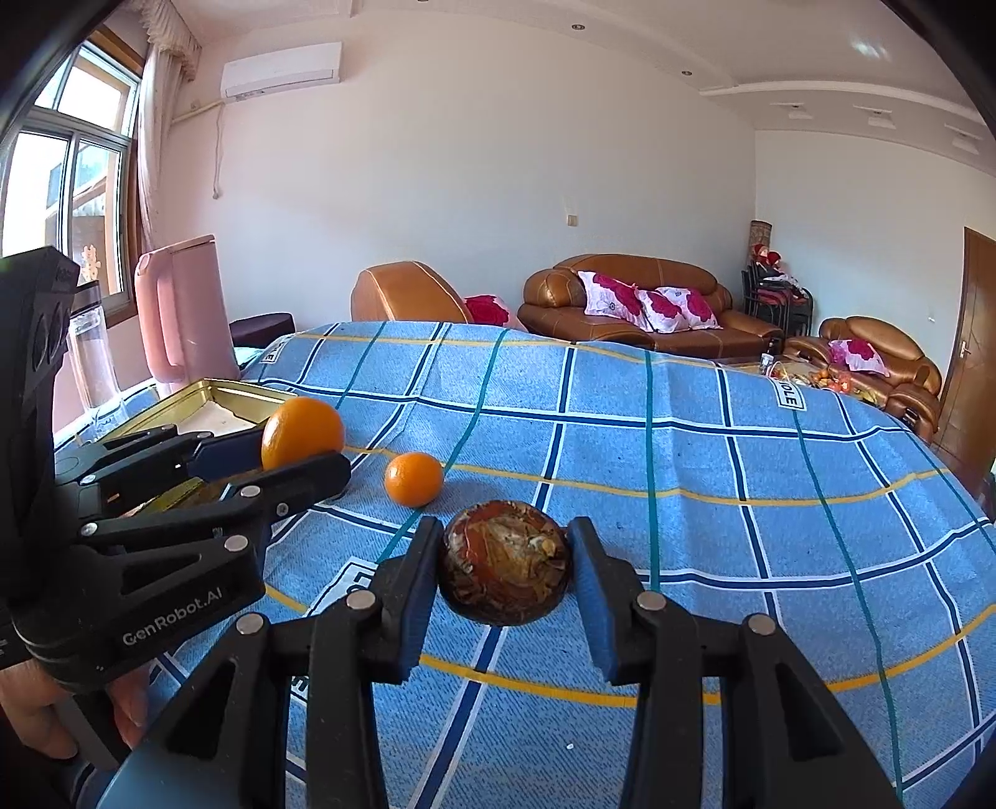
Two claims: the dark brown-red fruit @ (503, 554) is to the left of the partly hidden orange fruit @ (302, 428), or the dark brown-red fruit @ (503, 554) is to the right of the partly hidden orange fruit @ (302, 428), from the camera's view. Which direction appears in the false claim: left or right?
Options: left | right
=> left
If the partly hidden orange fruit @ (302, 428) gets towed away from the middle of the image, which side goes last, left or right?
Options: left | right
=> right
